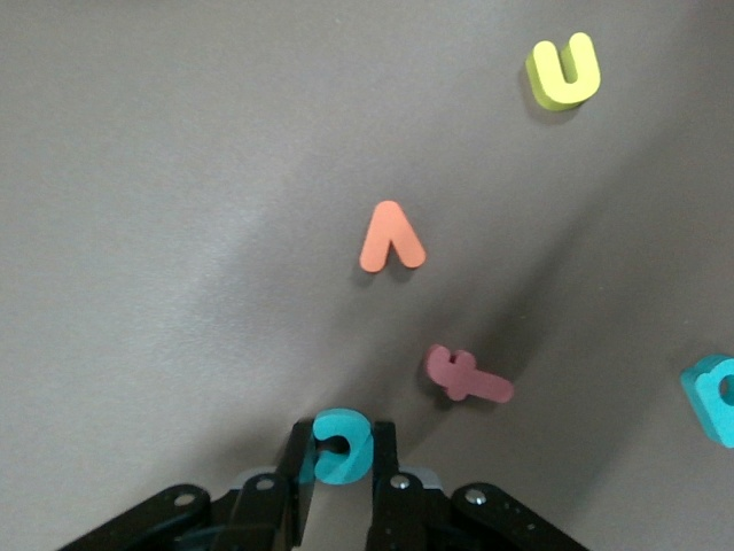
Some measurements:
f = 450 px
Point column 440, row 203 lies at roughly 16.4cm from the camera.
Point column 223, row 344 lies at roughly 15.7cm from the camera.
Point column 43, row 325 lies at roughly 15.1cm from the camera.
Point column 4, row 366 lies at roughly 15.0cm from the camera.
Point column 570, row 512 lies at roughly 16.8cm from the camera.
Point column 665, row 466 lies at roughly 17.2cm from the camera.
